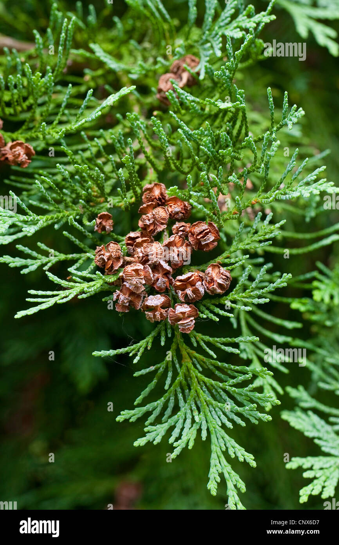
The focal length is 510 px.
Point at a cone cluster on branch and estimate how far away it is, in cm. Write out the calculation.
Pixel: (161, 260)
Endpoints: (144, 186), (185, 332)
Size in pixels = √((185 − 144)² + (332 − 186)²) = 152 px
Actual size ≈ 4.4 cm
Depth = focal length × actual size / size in pixels = 510 × 4.4 / 152 = 14.8 cm
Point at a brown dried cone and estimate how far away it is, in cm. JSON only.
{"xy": [177, 251], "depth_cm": 14.9}
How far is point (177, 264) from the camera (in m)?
0.149
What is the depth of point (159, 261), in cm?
14.6
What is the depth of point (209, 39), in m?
0.180
